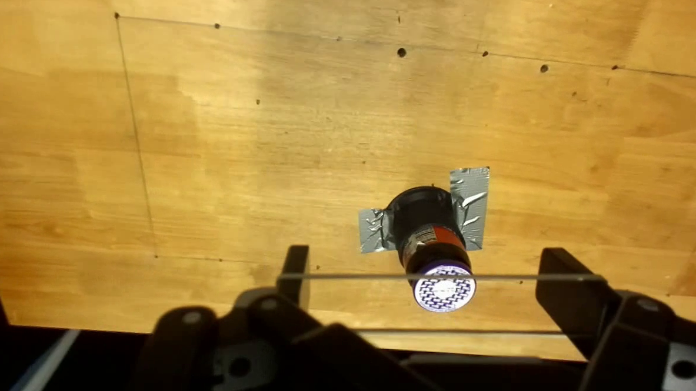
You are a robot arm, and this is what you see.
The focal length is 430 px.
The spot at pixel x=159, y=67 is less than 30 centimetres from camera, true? no
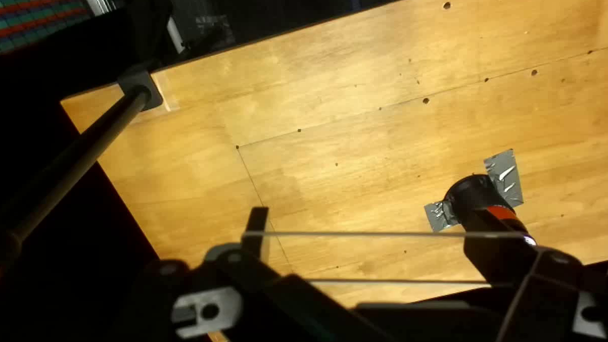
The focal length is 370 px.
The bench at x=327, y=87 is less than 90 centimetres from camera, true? yes
